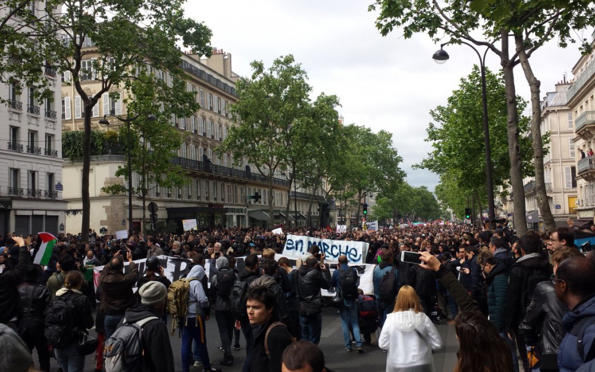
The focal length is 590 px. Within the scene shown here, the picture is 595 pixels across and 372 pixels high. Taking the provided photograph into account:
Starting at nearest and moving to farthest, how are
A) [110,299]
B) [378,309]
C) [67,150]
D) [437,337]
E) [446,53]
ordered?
[437,337] < [110,299] < [378,309] < [446,53] < [67,150]

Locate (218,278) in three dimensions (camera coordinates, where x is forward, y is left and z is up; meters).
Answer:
(9.05, 1.23, -1.42)

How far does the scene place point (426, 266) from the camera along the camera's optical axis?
4.33 m

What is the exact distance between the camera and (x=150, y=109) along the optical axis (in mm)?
31328

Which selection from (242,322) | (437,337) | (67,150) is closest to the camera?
(437,337)

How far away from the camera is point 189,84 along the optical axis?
53.1 m

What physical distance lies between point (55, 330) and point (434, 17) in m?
12.2

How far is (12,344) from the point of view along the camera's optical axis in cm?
265

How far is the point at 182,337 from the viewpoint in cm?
809

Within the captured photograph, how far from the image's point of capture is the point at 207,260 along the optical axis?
12867mm

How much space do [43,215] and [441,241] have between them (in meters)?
29.7

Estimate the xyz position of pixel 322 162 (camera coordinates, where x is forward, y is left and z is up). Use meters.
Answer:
(54.97, -2.37, 2.18)

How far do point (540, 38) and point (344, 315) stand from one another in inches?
375

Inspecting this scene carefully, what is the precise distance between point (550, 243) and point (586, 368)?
4951 mm

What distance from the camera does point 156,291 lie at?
16.5ft

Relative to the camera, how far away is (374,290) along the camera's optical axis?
10688 millimetres

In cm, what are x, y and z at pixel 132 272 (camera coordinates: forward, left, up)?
(681, 191, -101)

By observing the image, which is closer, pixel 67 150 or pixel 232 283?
pixel 232 283

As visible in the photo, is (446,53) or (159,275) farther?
(446,53)

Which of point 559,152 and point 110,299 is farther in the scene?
point 559,152

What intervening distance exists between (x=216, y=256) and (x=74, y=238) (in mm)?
11271

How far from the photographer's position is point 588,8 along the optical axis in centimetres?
1374

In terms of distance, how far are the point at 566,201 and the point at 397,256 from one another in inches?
2135
